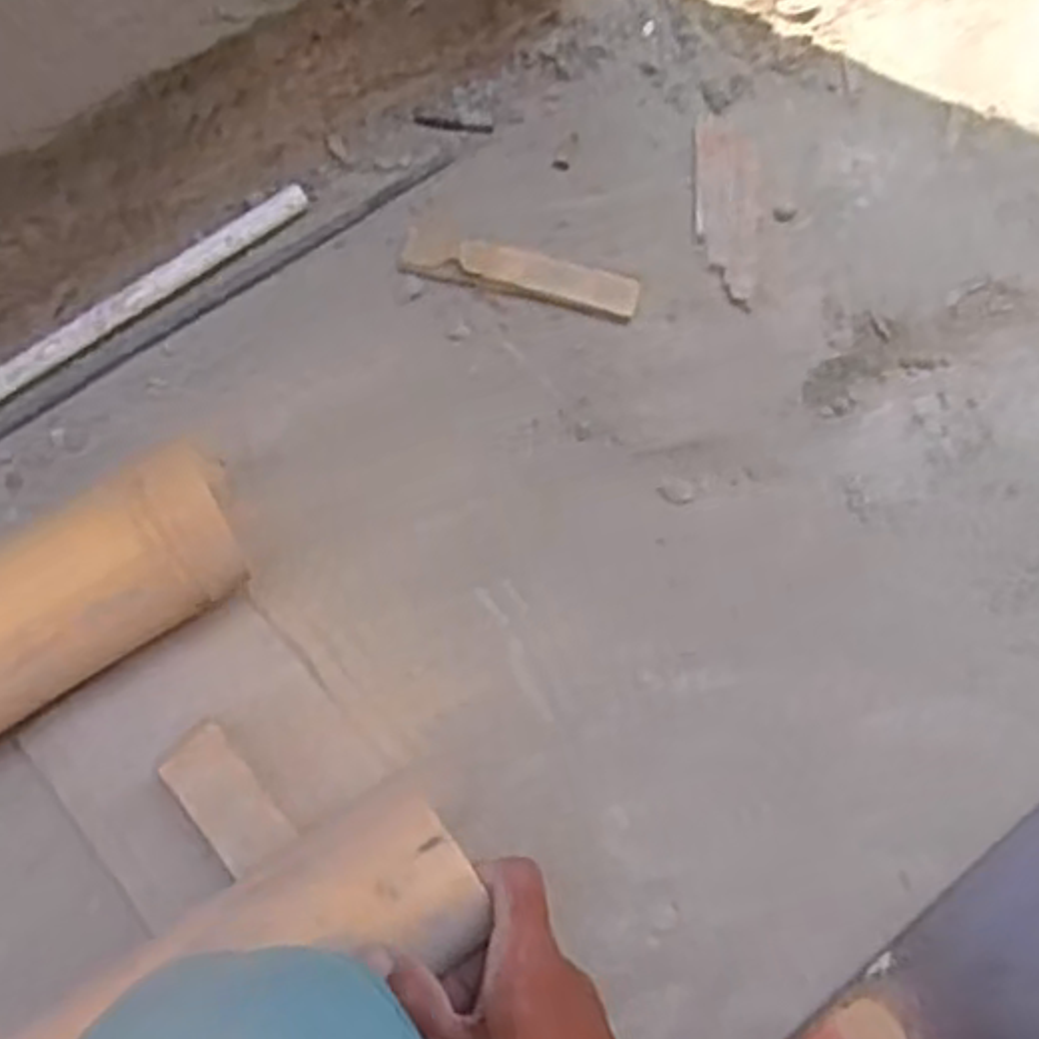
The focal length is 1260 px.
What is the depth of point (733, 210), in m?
0.78
